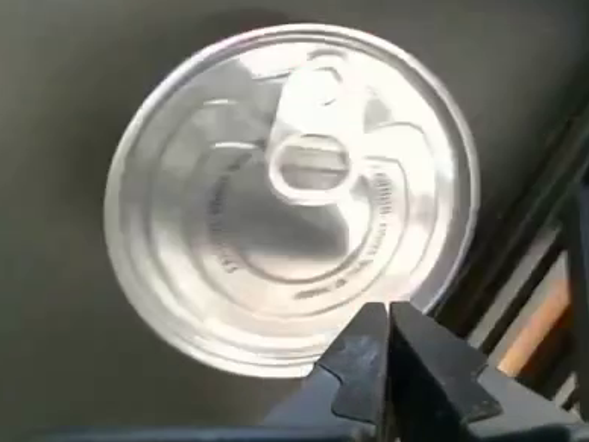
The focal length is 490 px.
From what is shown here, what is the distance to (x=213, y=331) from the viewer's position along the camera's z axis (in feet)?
0.498

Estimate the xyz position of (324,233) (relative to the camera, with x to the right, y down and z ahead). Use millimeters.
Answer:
(9, 4, 150)

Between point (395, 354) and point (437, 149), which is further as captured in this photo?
point (437, 149)

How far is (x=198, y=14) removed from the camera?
0.126 metres

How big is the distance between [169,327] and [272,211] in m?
0.046

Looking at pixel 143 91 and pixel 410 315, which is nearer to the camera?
pixel 410 315

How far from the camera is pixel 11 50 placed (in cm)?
12.2

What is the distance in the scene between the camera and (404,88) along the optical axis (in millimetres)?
142

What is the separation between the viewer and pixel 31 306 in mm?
144

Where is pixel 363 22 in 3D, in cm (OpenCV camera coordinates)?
(1.9, -5.4, 13.3)

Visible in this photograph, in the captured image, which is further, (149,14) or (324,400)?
(149,14)

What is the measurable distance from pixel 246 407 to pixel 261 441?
0.145 m

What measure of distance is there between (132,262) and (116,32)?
0.060 m

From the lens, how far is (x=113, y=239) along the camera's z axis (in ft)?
0.459

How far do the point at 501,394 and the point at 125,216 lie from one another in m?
0.110

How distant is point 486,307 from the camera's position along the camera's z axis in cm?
15.6

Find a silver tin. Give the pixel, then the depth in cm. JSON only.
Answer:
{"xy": [292, 199], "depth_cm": 14.3}

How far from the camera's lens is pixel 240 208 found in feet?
0.473
